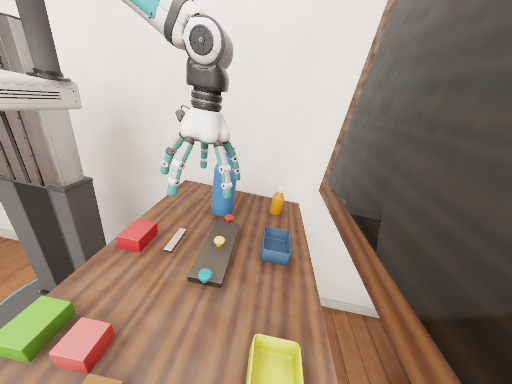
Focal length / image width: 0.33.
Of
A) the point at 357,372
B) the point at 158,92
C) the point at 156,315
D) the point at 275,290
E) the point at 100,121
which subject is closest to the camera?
the point at 156,315

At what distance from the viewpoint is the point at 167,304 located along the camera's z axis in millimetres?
425

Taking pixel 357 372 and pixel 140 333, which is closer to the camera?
pixel 140 333

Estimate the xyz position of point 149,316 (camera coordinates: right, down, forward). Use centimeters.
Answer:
(-22.6, 26.4, 39.7)

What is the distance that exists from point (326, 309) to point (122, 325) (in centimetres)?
147.8

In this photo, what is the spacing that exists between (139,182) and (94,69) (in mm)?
598

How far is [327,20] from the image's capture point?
0.75 m

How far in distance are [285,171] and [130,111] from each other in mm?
881

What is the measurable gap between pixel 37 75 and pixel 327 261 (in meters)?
1.54

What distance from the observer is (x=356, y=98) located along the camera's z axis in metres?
0.56

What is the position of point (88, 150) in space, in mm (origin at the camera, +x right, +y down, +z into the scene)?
(-989, -245, 1107)

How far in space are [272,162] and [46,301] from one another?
0.91m

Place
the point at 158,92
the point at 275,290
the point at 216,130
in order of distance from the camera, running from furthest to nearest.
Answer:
the point at 158,92, the point at 275,290, the point at 216,130

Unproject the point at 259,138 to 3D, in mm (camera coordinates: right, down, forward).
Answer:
(18, -279, 977)

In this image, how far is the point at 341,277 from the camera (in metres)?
1.33

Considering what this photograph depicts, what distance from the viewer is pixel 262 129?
95.7cm

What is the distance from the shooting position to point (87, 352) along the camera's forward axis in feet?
0.97

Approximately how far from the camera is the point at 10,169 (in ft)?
2.17

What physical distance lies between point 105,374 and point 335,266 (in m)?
1.28

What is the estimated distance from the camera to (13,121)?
23.16 inches

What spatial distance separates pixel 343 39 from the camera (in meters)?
0.77

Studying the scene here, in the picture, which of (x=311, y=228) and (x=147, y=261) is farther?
(x=311, y=228)

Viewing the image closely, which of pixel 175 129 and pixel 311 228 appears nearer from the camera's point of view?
pixel 175 129
